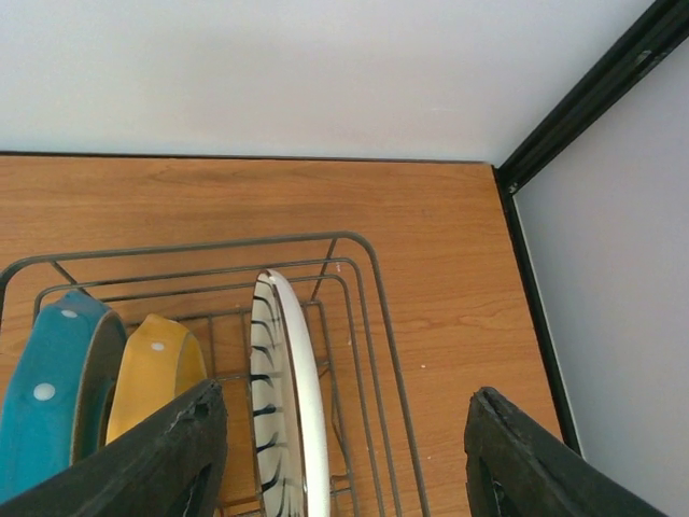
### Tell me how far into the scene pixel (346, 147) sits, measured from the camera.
48.1 cm.

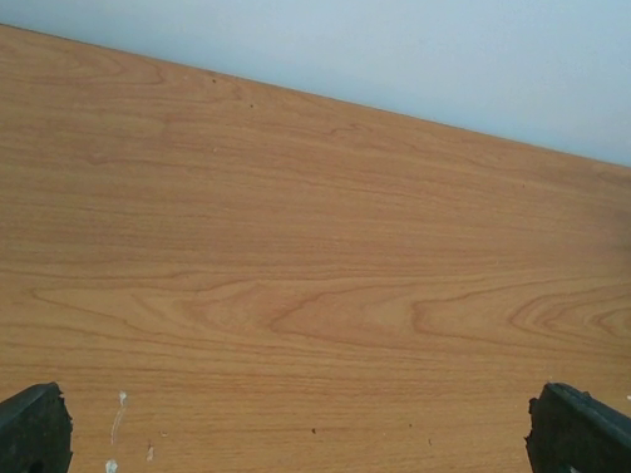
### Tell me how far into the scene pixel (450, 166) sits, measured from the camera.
45.1 cm.

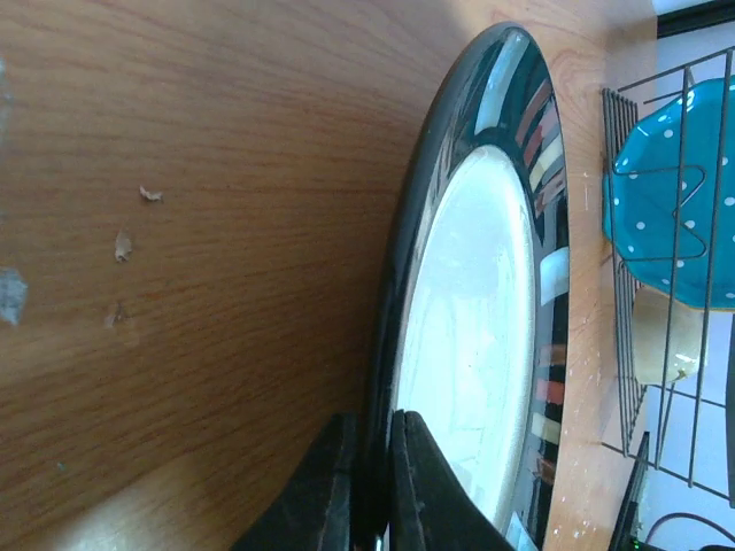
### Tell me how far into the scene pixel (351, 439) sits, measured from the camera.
8.0 cm.

